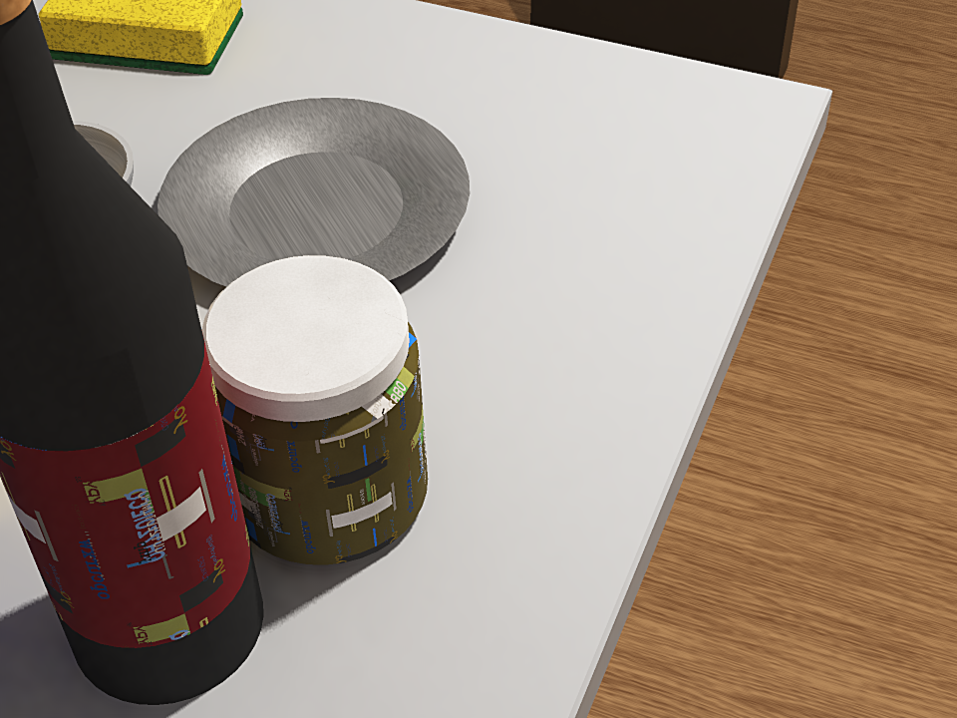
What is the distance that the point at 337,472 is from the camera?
0.55 m

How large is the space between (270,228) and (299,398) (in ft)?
0.76

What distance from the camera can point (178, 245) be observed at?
1.464 feet

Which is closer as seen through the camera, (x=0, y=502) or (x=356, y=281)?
(x=356, y=281)

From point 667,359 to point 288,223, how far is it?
0.679ft

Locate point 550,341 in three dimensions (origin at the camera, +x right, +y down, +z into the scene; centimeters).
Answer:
(3.4, -0.8, 67.8)

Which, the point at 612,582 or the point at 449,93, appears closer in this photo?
the point at 612,582

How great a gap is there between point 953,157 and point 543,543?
4.847 ft

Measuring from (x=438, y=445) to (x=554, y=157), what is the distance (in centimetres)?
20.9

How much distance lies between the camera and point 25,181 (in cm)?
39.3

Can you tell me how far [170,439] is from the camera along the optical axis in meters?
0.46

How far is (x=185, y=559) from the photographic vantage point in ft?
1.63

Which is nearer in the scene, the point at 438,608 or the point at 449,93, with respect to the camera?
the point at 438,608

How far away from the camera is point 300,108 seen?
2.577 feet

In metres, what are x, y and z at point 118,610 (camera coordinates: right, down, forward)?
(-0.126, 0.088, 0.503)

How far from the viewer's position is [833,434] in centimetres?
157.8

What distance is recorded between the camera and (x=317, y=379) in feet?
1.72
